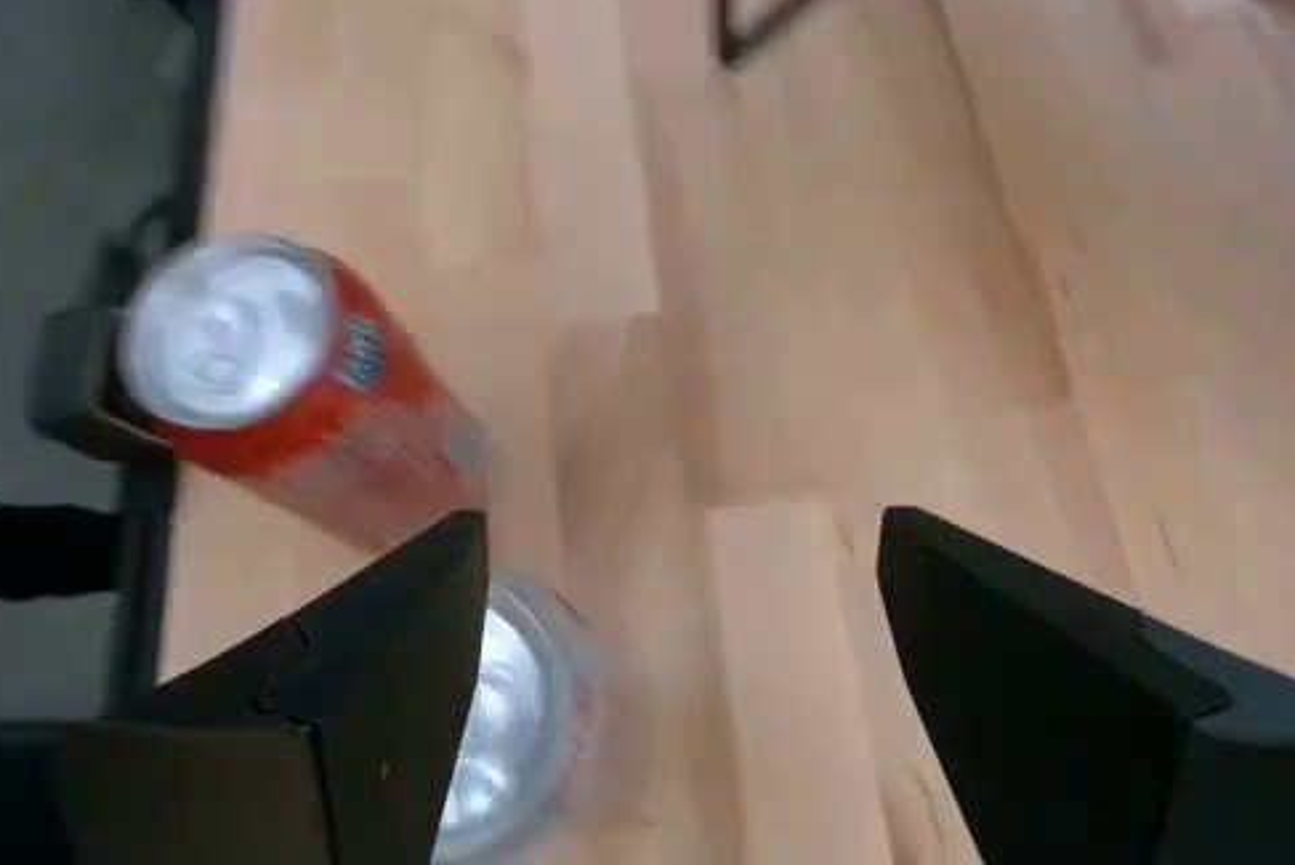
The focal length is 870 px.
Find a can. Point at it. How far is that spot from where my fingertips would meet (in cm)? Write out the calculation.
Where the fingertips would meet: pixel (701, 539), depth ≈ 10.9 cm
Can: pixel (285, 387), depth ≈ 20.6 cm
Ahead = object depth - fingertip depth = 20.6 - 10.9 = 9.7 cm
Right of the fingertips ≈ -9.0 cm
Down from the fingertips ≈ -2.0 cm
Straight-line distance = √(ahead² + right² + down²) = √(9.7² + (-9.0)² + (-2.0)²) = 13.4 cm
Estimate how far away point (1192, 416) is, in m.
0.294
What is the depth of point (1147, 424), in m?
0.295
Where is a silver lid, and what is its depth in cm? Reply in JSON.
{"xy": [232, 318], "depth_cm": 21.5}
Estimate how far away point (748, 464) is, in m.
0.307
